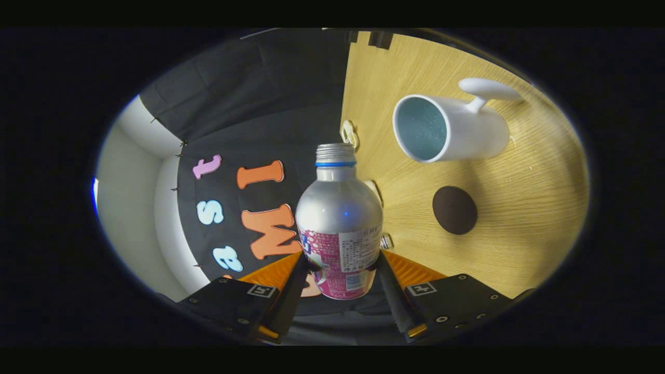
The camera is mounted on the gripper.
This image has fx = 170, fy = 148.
measured distance the round dark brown coaster @ (454, 210) to the bottle @ (340, 223)	6 inches
depth reading for the bottle @ (340, 223)	4 inches
depth of the round dark brown coaster @ (454, 210)	6 inches
measured depth of the spot at (229, 136)	25 inches
distance from camera to the spot at (267, 282)	3 inches
line length the spot at (297, 159) to the spot at (437, 281)	27 inches
distance camera to the spot at (437, 281)	3 inches
the spot at (297, 159) distance from viewpoint	27 inches
